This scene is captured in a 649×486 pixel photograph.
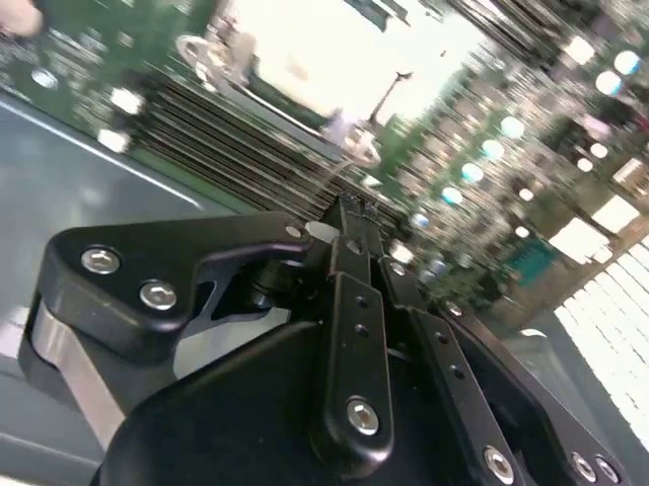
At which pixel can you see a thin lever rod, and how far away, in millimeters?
[386,96], 178 millimeters

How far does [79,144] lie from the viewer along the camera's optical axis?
0.621ft

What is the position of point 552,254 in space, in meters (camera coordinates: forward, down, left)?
(0.213, 0.007, -0.122)

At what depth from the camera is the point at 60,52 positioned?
0.175m

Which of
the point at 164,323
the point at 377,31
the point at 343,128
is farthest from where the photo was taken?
the point at 343,128

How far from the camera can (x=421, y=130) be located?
0.189m

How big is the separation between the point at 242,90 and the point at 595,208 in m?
0.170

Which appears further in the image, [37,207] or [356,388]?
[37,207]

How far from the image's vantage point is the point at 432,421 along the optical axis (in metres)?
0.075

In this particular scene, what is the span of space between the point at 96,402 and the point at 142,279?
0.069ft

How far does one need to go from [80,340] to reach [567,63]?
0.184 m

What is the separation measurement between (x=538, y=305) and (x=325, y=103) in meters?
0.151

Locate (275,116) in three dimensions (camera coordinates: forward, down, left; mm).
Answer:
(186, -58, 22)

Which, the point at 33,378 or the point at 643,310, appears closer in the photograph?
the point at 33,378

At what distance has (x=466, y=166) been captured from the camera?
0.196 metres

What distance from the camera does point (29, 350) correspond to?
0.076 metres

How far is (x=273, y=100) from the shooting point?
18.1 centimetres

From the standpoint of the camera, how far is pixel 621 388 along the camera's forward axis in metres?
0.159
